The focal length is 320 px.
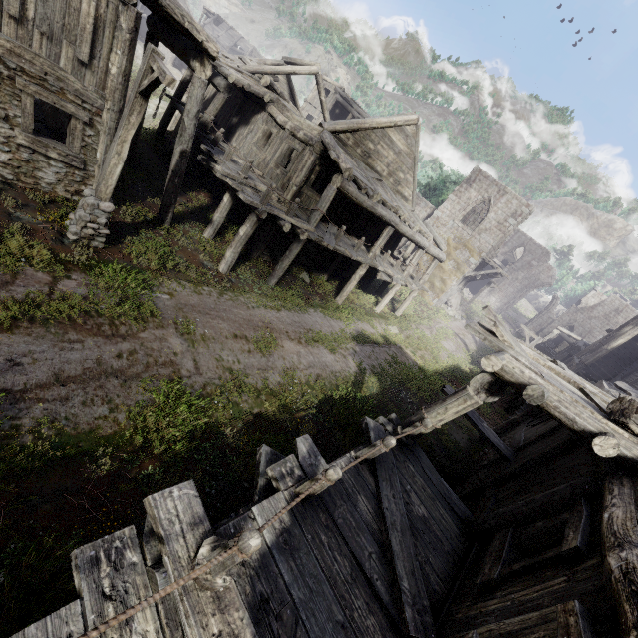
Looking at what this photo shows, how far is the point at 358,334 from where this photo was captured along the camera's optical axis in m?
15.0

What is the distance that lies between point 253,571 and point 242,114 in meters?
19.1

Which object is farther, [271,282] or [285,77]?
[285,77]

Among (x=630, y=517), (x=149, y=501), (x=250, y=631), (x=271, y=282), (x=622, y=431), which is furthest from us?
(x=271, y=282)

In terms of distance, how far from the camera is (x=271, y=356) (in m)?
9.55

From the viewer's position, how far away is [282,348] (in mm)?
10211

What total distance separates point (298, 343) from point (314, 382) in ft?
5.39

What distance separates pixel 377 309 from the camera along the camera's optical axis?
2022 cm

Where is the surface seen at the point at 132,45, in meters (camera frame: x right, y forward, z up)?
(-4.58, 7.82, 6.71)

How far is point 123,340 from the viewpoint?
6.68 meters

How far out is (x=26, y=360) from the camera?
5.20 metres

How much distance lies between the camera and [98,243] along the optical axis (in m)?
8.41

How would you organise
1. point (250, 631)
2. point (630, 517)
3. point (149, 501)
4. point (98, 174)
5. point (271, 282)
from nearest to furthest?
point (250, 631) → point (149, 501) → point (630, 517) → point (98, 174) → point (271, 282)

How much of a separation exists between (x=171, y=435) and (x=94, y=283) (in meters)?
4.02

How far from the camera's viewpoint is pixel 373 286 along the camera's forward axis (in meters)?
24.7

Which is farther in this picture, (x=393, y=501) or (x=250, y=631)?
(x=393, y=501)

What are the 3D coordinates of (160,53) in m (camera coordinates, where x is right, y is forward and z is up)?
(-3.22, 6.50, 5.41)

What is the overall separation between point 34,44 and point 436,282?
94.3 ft

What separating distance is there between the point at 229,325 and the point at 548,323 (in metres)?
45.0

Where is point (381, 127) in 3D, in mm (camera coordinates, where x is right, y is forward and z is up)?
(2754, 14102, 8483)

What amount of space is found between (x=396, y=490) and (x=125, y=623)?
4032 millimetres

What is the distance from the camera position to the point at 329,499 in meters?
4.59

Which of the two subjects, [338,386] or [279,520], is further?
[338,386]
